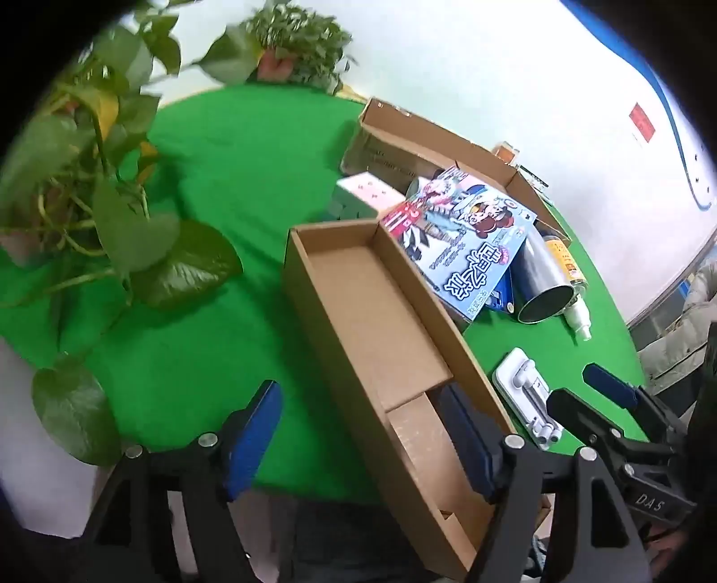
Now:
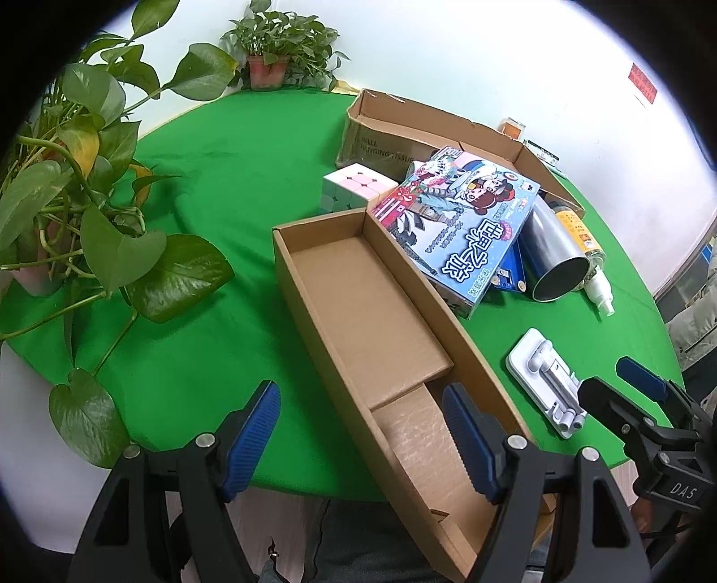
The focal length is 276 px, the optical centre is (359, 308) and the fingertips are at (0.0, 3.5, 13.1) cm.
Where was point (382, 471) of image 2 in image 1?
[387, 472]
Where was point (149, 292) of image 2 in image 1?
[152, 278]
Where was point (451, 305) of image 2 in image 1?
[453, 321]
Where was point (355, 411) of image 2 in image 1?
[370, 413]
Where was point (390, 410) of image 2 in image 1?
[396, 415]
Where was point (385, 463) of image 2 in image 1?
[395, 463]
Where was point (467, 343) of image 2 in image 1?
[469, 357]
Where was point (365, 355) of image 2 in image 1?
[375, 361]
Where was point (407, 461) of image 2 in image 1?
[412, 463]
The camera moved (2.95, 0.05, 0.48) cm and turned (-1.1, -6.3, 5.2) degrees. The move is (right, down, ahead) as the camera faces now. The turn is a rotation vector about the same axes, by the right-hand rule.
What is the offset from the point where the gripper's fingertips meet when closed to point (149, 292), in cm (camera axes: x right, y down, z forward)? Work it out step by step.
In image 1: (152, 278)
Lens distortion: too large to triangulate
Depth ≈ 16.6 cm
Right of the camera ≈ -16.0 cm
Down from the camera ≈ -1.3 cm
From the fingertips = (right, down, depth) − fingertips = (-16.0, -1.3, 16.6) − (0.0, 3.5, 13.1) = (-16.0, -4.8, 3.5) cm
Between the fingers? no
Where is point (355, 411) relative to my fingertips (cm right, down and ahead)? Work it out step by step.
In image 1: (370, 413)
Lens distortion: small
Without the rotation = (370, 413) rotated by (1.1, 6.3, -5.2) degrees = (410, 405)
Parallax in x = 410 − 355 = 55 px
Pixels from centre = 410 − 359 = 51 px
Depth = (focal length × move right − pixels from centre × move ahead) ÷ parallax = (276 × 2.95 − 51 × 0.48) ÷ 55 = (814.2 − 24.48) ÷ 55 = 789.72 ÷ 55 = 14.4 cm
Right of the camera ≈ -0.2 cm
Down from the camera ≈ 5.6 cm
From the fingertips = (right, down, depth) − fingertips = (-0.2, 5.6, 14.4) − (0.0, 3.5, 13.1) = (-0.2, 2.1, 1.3) cm
Between the fingers? no
